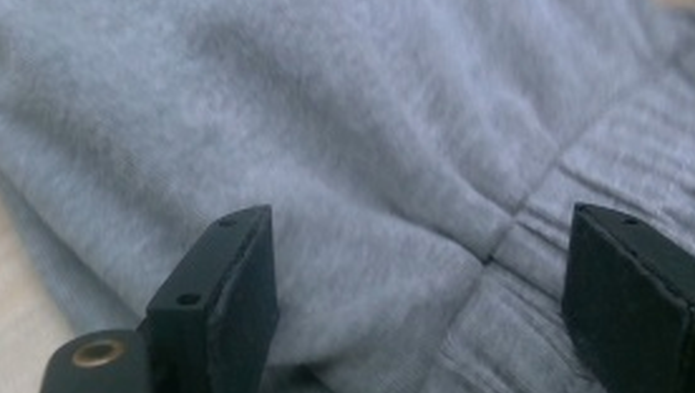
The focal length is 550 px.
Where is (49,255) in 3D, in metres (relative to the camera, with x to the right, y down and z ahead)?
(-0.057, 0.011, 0.106)

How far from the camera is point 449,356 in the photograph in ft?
0.32

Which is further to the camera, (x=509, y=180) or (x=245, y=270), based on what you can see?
(x=509, y=180)

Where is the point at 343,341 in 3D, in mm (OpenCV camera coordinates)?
(-1, 25, 95)

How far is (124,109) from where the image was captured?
0.11 m

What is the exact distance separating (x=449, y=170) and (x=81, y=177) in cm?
7.3

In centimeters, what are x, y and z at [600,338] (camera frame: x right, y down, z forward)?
(4.0, 2.2, 8.4)

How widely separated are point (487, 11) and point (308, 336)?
11.5cm

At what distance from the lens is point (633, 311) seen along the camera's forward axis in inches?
2.95

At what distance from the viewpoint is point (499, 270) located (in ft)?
0.35

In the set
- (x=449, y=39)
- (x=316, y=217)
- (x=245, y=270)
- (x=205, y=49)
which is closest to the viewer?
(x=245, y=270)

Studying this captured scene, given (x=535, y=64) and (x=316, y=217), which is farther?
(x=535, y=64)

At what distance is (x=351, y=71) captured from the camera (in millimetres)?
123

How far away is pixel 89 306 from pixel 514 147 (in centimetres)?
9.7

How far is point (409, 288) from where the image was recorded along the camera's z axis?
0.10 m

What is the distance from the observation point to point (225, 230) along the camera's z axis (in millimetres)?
89

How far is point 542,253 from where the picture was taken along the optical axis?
0.11m

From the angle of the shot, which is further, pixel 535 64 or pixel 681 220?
pixel 535 64

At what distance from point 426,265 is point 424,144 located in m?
0.03

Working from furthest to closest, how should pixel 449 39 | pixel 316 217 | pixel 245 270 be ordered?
pixel 449 39 → pixel 316 217 → pixel 245 270

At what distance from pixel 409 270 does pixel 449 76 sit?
2.30 inches

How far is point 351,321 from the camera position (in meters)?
0.10

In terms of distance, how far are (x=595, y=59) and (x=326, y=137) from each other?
94mm
